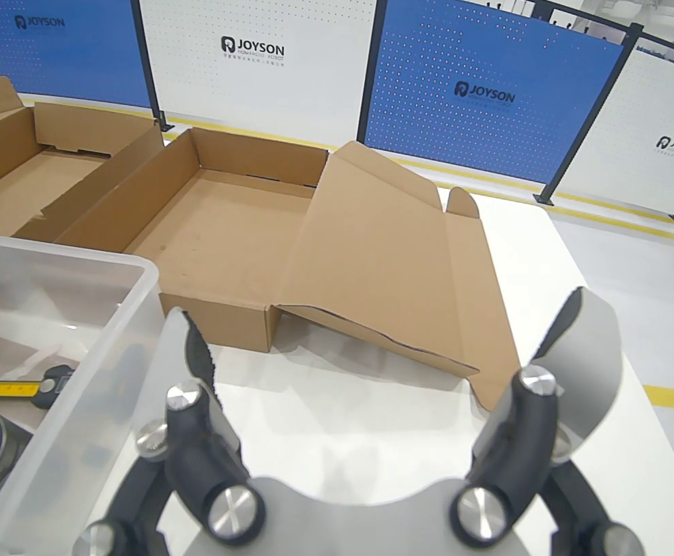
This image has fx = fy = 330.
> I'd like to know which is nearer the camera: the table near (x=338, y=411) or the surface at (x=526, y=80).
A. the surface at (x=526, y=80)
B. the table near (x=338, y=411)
B
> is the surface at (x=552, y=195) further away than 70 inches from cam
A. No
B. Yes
B
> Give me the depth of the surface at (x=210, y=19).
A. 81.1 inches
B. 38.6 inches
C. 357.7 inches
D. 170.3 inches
A
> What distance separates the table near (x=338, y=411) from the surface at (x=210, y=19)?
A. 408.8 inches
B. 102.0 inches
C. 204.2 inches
B
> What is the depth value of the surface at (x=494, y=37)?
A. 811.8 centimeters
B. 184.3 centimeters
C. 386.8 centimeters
B
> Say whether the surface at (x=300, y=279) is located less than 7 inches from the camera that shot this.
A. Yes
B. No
B
